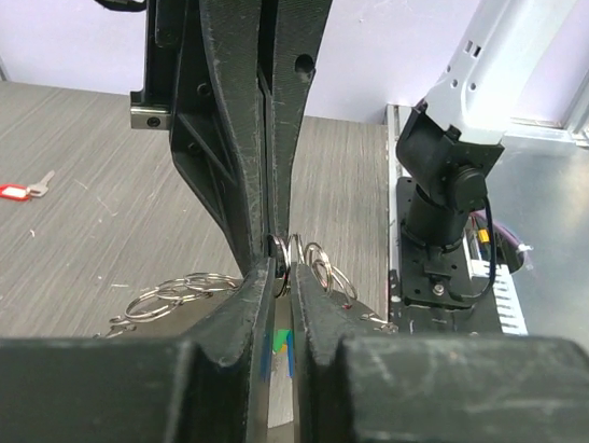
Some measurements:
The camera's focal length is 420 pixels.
the spot at pixel <519, 294> z-depth ... 434 millimeters
which nearer the spot at pixel <389, 189> vs the spot at pixel <141, 52> ... the spot at pixel <389, 189>
proximity winner the spot at pixel <33, 150> vs the spot at pixel <6, 225> ... the spot at pixel <6, 225>
the spot at pixel <445, 215> z distance from camera ... 427 millimeters
